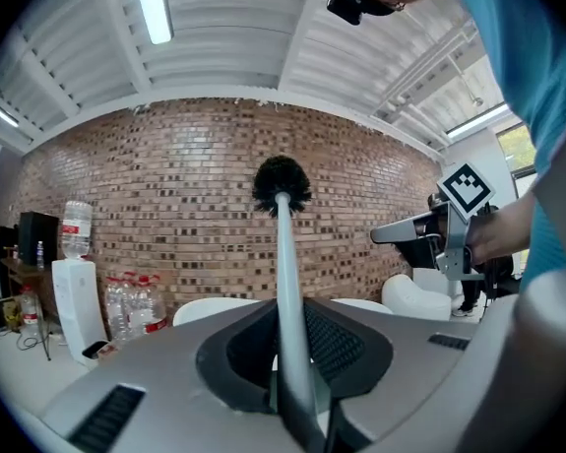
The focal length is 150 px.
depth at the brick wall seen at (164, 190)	99cm.
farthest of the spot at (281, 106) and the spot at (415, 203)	The spot at (415, 203).
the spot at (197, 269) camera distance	100cm.
